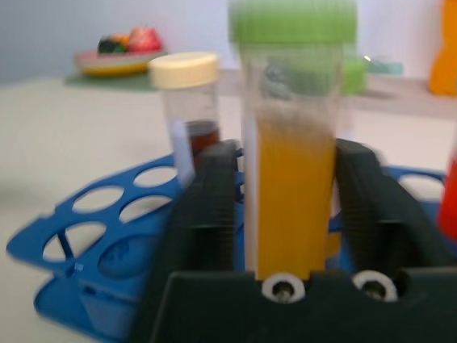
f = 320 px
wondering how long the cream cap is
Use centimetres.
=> roughly 3.3 centimeters
